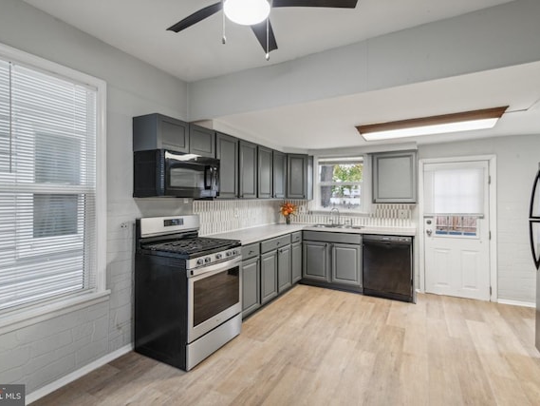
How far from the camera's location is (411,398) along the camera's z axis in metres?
2.08

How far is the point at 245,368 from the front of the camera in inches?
94.8

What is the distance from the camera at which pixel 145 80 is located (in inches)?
110

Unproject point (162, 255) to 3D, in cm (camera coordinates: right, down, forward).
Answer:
(-93, 45, 248)

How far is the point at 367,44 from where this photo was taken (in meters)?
2.35

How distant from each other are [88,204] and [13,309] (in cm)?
85

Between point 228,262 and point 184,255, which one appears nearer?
point 184,255

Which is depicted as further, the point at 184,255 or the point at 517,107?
the point at 517,107

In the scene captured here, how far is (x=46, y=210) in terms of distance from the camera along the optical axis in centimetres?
209

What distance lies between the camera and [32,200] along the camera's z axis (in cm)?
200

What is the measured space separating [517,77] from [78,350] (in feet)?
12.7

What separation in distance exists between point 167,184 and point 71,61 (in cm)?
117

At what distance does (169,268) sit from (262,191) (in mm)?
2061

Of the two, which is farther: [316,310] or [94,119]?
[316,310]

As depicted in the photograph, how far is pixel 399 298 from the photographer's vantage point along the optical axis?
13.3 feet

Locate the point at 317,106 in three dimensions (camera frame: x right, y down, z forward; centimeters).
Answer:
(44, -90, 273)

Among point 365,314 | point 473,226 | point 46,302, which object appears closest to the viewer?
point 46,302

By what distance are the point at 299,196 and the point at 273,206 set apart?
1.74 ft

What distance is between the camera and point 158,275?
2509mm

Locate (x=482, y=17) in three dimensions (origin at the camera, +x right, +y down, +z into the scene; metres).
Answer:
(1.44, -1.25, 2.00)

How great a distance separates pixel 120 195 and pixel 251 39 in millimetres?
1736

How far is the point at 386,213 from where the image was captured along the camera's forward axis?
4745 mm

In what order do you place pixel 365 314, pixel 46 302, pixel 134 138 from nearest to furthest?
pixel 46 302 → pixel 134 138 → pixel 365 314
